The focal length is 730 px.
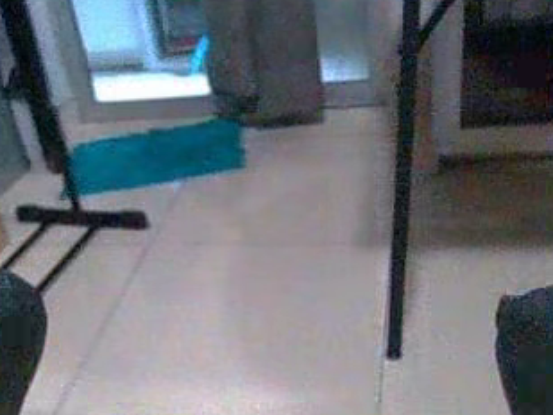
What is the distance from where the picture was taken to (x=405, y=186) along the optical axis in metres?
1.08

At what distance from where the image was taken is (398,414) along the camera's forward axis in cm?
113.9

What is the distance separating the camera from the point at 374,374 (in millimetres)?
1214

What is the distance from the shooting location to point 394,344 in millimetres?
1235

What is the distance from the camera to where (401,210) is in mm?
1097
